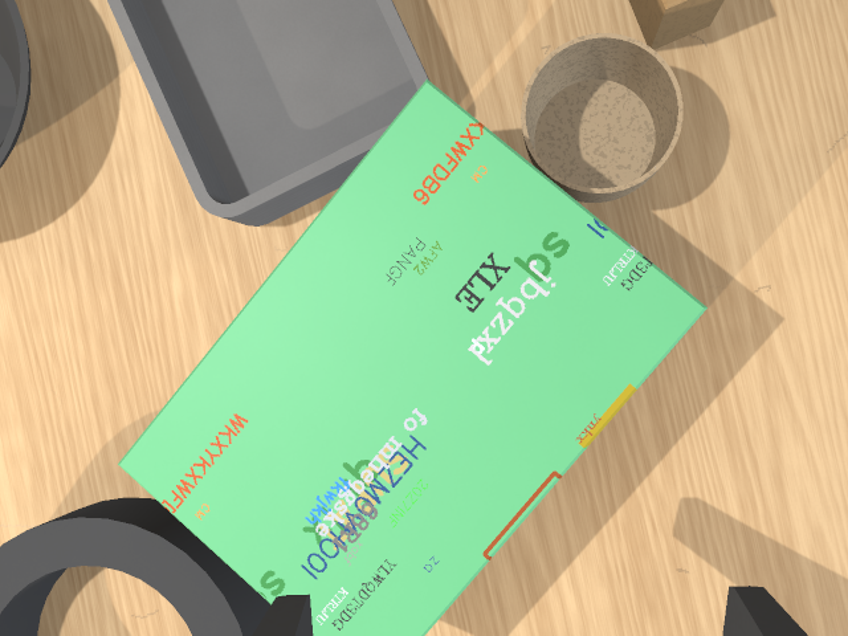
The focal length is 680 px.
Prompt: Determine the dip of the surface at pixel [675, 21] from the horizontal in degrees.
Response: around 90 deg

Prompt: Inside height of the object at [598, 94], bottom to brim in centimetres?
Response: around 3 centimetres

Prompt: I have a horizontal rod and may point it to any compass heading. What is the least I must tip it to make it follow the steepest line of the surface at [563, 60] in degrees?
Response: around 88 deg

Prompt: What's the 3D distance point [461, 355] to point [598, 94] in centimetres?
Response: around 10 centimetres

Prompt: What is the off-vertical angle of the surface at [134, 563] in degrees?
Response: around 90 deg

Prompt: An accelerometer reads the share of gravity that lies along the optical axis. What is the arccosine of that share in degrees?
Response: around 11 deg

